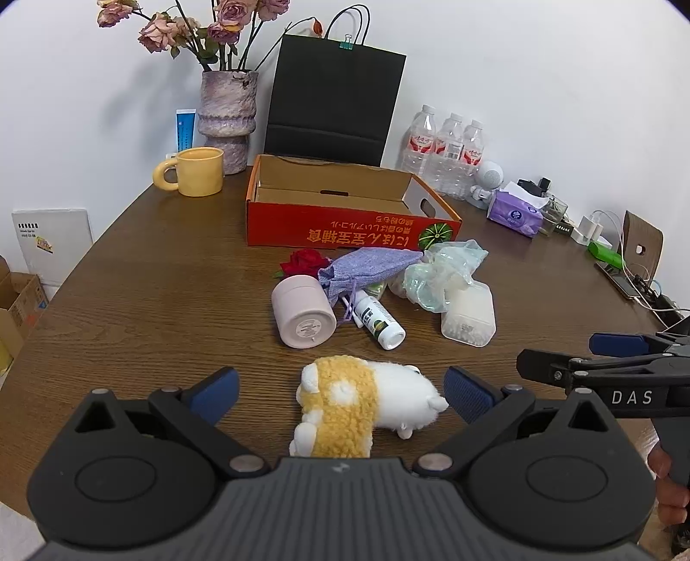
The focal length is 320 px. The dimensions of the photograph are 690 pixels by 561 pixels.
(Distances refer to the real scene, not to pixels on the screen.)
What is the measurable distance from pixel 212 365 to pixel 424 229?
0.36 meters

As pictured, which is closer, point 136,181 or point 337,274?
point 337,274

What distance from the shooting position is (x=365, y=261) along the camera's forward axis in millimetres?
370

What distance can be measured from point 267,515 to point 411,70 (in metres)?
0.84

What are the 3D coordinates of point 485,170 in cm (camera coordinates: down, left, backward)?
(-31.6, -37.9, -75.2)

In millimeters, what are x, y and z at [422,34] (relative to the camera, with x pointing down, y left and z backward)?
(-608, -192, -572)

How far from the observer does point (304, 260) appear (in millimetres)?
382

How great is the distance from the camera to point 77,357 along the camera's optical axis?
242mm

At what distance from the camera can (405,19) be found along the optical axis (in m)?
0.55

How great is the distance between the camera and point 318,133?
611 millimetres

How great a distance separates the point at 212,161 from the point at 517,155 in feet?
2.64

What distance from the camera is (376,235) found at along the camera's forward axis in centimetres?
47.2

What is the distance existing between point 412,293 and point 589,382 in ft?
0.81

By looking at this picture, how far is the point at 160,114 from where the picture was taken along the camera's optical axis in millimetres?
632

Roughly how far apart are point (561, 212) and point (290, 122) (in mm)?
731

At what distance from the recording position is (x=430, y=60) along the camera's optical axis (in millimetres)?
616

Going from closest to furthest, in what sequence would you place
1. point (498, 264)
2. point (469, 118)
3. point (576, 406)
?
point (576, 406)
point (498, 264)
point (469, 118)

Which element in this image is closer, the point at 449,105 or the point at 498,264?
the point at 498,264

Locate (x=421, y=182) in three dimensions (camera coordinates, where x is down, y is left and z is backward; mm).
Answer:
(-219, -160, -619)

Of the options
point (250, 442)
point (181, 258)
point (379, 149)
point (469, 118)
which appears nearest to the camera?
point (250, 442)

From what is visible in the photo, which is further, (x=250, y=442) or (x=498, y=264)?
(x=498, y=264)

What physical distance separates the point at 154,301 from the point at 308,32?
650 mm

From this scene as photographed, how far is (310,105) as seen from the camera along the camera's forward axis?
22.57 inches
